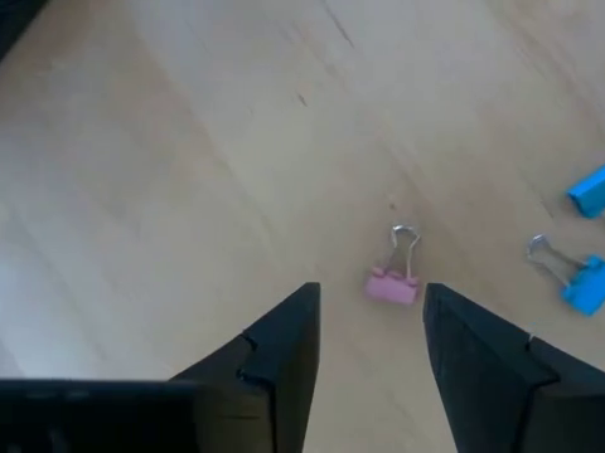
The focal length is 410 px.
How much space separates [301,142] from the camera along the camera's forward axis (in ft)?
0.461

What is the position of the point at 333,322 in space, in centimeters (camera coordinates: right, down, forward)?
(1.1, 3.4, 14.3)

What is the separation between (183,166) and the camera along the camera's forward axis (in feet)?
0.513

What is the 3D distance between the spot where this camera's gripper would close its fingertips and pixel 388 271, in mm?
29

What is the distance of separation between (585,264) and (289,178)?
9.8cm

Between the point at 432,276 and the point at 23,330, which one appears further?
the point at 23,330

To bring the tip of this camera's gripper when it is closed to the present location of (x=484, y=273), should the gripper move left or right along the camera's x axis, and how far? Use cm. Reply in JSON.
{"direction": "right", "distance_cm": 3.8}

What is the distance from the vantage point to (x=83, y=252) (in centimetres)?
17.6

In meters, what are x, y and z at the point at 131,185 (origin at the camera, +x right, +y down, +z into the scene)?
(-0.066, -0.016, 0.165)

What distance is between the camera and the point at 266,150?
14.5 centimetres

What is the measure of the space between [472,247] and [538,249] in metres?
0.020

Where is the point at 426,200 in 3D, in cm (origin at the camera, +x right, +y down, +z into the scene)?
(4.0, -0.8, 12.8)

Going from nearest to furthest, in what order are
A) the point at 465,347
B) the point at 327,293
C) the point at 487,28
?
1. the point at 465,347
2. the point at 487,28
3. the point at 327,293

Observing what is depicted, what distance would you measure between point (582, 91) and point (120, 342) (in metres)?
0.190

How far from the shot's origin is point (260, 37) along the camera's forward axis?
142 millimetres

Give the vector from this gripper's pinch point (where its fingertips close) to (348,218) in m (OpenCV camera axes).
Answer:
(-0.004, -0.023, 0.029)

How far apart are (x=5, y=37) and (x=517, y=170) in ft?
0.653

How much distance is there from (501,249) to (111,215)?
0.479 ft

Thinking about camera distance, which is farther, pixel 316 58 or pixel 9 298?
pixel 9 298

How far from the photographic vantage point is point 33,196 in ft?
0.596

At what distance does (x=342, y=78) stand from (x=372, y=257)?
0.060m

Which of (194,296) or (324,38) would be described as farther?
(194,296)

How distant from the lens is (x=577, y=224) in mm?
114

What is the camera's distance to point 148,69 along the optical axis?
157 mm

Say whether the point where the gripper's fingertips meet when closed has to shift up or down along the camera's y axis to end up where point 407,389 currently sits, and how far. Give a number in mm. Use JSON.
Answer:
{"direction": "down", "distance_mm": 36}

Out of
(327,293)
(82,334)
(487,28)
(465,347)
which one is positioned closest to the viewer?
(465,347)

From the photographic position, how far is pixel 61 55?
0.557ft
